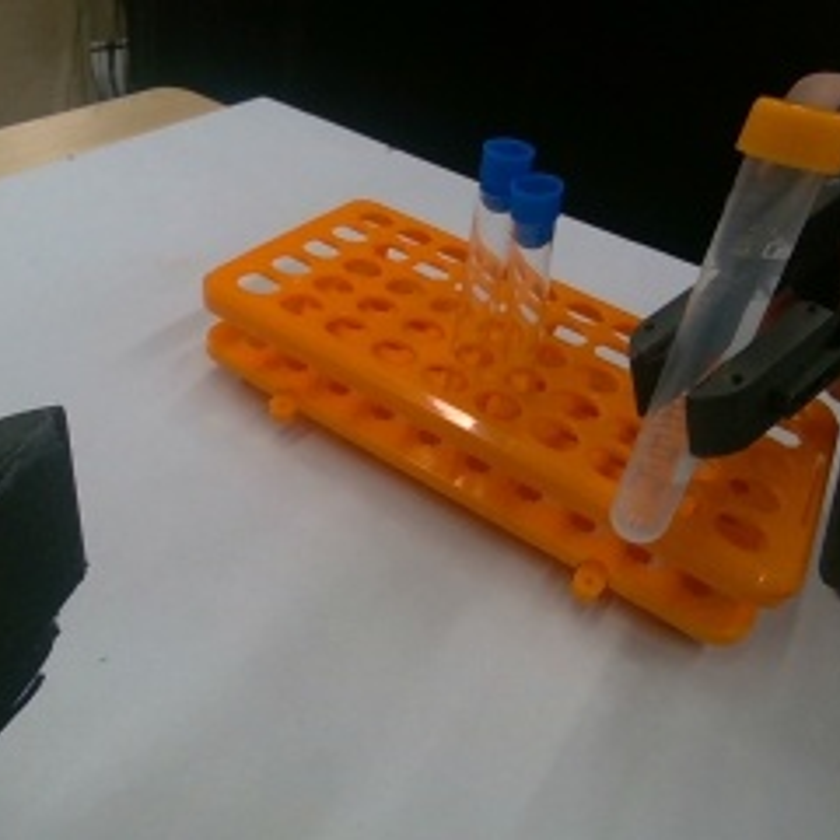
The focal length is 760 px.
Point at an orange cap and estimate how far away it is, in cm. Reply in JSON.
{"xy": [796, 134], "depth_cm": 15.0}
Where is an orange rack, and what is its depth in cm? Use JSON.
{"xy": [512, 432], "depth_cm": 26.2}
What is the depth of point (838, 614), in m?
0.285
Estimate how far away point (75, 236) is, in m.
0.411
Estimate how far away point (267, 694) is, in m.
0.228
